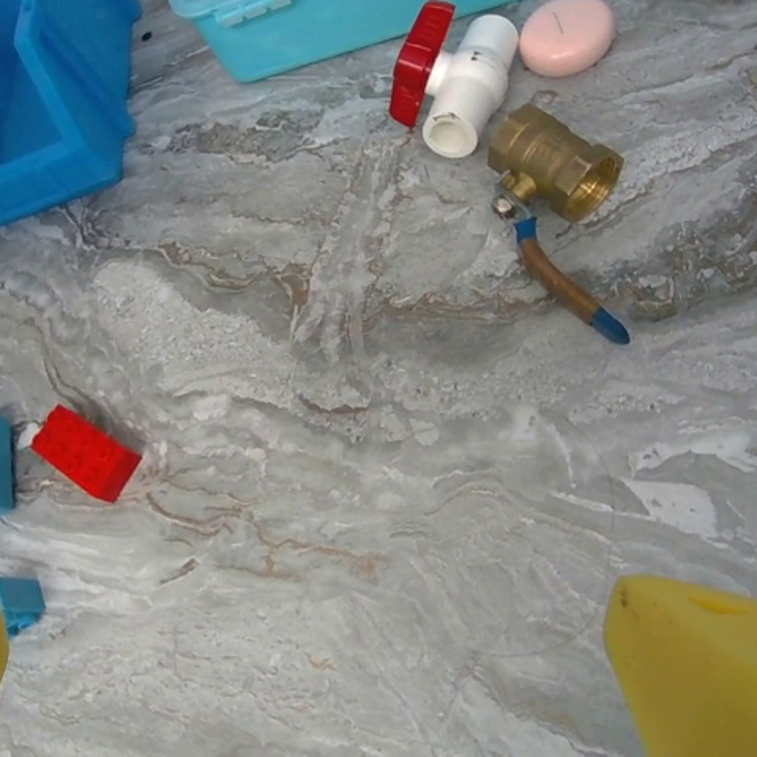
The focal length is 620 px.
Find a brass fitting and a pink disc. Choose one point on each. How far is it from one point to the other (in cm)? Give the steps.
Brass fitting: pixel (543, 161), depth ≈ 29.9 cm
Pink disc: pixel (568, 35), depth ≈ 33.5 cm
Difference across the image ≈ 8.8 cm
Depth difference = 33.5 - 29.9 = 3.6 cm
Straight-line distance = √(difference across the image² + depth difference²) = √(8.8² + 3.6²) = 9.5 cm
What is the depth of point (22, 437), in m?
0.40
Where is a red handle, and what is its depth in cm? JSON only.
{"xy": [428, 35], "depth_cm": 33.2}
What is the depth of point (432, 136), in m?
0.34
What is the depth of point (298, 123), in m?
0.41
